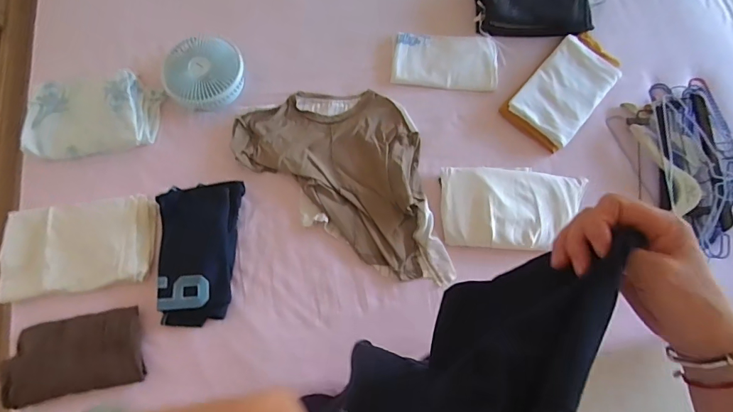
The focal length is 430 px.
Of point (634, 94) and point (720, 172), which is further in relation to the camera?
point (634, 94)

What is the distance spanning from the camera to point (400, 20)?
41.62 inches

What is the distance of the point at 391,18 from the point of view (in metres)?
1.060

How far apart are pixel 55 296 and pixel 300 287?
498 millimetres

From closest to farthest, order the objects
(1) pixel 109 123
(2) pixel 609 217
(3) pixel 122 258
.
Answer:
(2) pixel 609 217
(3) pixel 122 258
(1) pixel 109 123

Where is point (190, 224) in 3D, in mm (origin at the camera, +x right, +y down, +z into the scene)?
(-359, 38, 872)

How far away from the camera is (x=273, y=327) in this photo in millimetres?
851

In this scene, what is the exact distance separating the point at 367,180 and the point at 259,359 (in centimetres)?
42.5

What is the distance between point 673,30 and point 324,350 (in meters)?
1.101

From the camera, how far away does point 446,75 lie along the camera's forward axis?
1.001m

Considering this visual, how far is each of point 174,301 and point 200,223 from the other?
16.1cm

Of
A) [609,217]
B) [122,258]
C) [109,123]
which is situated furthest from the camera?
[109,123]

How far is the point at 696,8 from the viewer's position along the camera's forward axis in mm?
1062

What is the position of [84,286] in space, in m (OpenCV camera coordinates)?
(-0.573, 0.164, 0.867)

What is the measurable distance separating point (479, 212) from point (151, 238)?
0.685 meters

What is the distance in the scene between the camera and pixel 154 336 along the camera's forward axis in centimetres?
83.9

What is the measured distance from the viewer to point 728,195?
34.91 inches

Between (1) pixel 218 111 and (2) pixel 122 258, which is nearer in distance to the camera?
(2) pixel 122 258

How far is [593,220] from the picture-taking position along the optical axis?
31.1cm

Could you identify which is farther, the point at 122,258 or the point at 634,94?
the point at 634,94

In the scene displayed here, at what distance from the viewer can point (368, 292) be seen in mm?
871

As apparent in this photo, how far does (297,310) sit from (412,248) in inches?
10.50

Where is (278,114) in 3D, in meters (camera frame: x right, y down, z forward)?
(-0.201, -0.209, 0.978)
